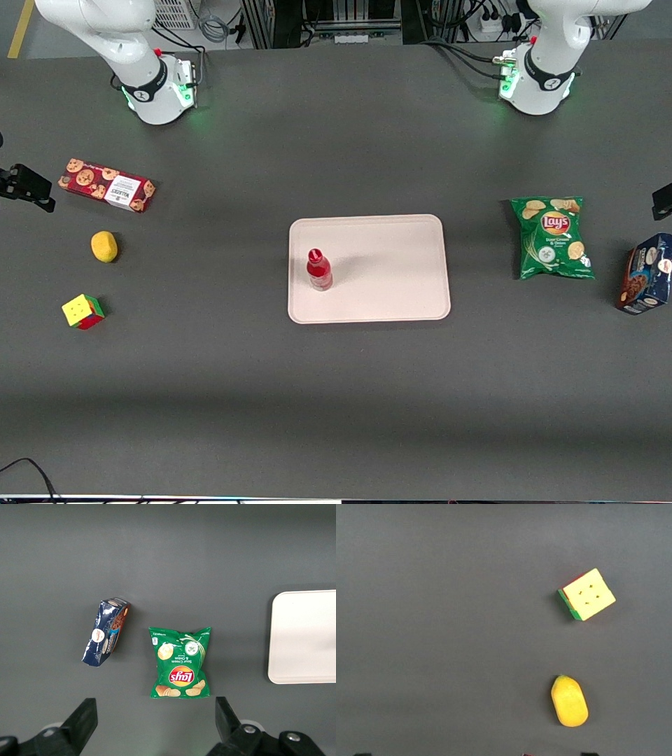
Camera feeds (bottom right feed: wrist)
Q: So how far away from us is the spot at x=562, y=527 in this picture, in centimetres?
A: 55.9
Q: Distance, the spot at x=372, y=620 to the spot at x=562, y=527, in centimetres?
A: 34.0
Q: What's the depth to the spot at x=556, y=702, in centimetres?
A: 54.2
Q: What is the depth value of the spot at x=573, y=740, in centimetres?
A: 59.0
